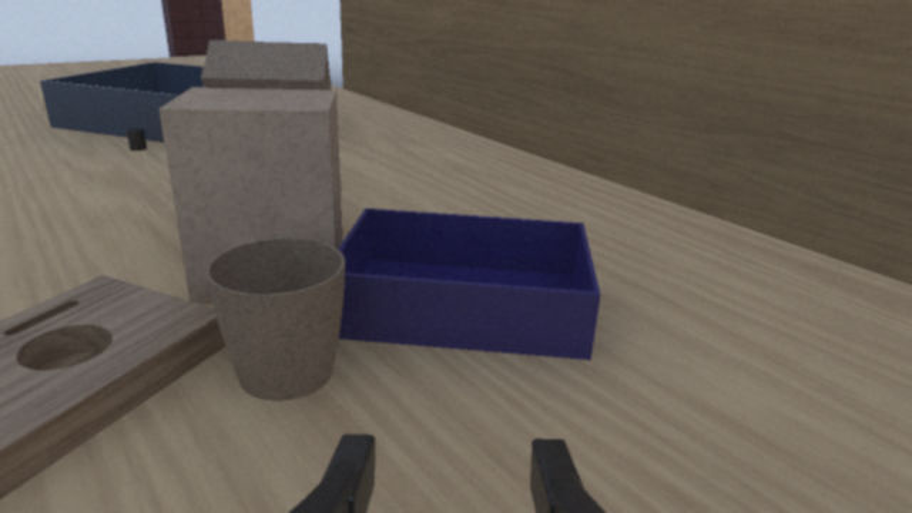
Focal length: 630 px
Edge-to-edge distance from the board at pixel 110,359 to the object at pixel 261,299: 16mm
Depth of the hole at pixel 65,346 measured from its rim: 16mm
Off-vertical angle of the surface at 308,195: 0°
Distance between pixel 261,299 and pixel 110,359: 83mm
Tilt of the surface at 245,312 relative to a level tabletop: 86°
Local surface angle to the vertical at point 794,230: 0°
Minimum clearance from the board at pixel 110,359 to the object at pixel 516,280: 49mm
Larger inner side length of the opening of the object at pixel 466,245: 137mm
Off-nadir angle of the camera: 65°
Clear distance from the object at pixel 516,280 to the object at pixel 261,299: 6mm
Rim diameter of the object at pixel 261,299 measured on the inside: 58mm
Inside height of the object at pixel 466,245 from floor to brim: 36mm
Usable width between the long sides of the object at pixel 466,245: 94mm
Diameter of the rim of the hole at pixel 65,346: 39mm
